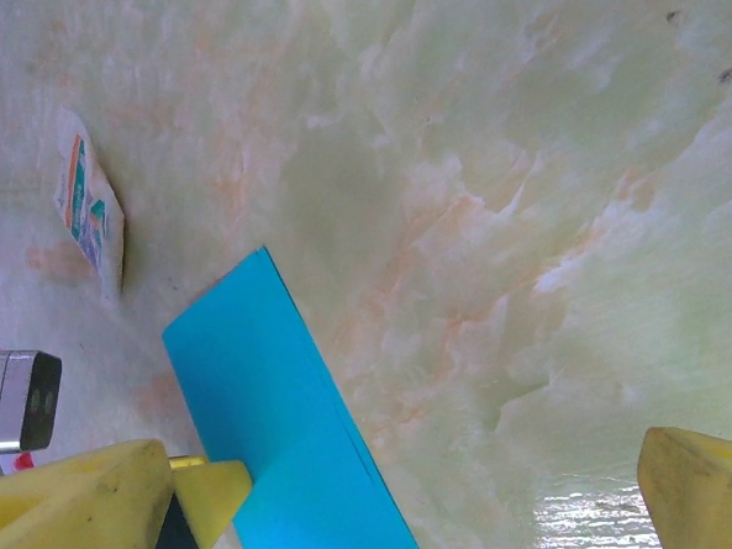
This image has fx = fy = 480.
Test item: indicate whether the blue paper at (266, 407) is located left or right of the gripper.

left

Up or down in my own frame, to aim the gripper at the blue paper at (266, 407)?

Down

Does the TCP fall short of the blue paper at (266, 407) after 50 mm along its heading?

Yes

